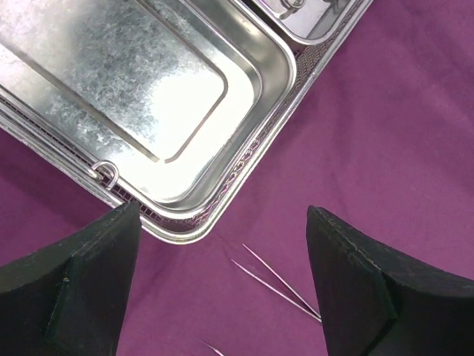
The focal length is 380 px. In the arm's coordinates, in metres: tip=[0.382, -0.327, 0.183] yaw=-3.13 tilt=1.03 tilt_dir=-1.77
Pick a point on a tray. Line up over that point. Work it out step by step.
Tray: pixel (307, 24)
Spot straight below the gripper: (172, 213)
Gap right in the image ≈ 0.132 m
Gap up in the image ≈ 0.173 m
Image right, in the arm's axes = (cos(yaw), sin(yaw)) = (cos(-3.13), sin(-3.13)) = (-1.000, -0.012)
Image up, in the arm's axes = (-sin(yaw), cos(yaw)) = (0.012, -1.000)
Move = gap right * image right + gap up * image up = 0.132 * (-1.000, -0.012) + 0.173 * (0.012, -1.000) = (-0.130, -0.175) m
Goal = tip + move = (0.382, -0.327) + (-0.130, -0.175) = (0.252, -0.502) m
Length of the move = sqrt((-0.130)^2 + (-0.175)^2) = 0.218 m
Already lined up (within 0.02 m)? 0.218 >= 0.02, so no
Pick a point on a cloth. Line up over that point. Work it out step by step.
Cloth: pixel (411, 143)
Spot straight below the gripper: (172, 213)
Gap right in the image ≈ 0.257 m
Gap up in the image ≈ 0.070 m
Image right, in the arm's axes = (cos(yaw), sin(yaw)) = (cos(-3.13), sin(-3.13)) = (-1.000, -0.012)
Image up, in the arm's axes = (-sin(yaw), cos(yaw)) = (0.012, -1.000)
Move = gap right * image right + gap up * image up = 0.257 * (-1.000, -0.012) + 0.070 * (0.012, -1.000) = (-0.256, -0.073) m
Goal = tip + move = (0.382, -0.327) + (-0.256, -0.073) = (0.126, -0.400) m
Length of the move = sqrt((-0.256)^2 + (-0.073)^2) = 0.266 m
Already lined up (within 0.02 m)? 0.266 >= 0.02, so no
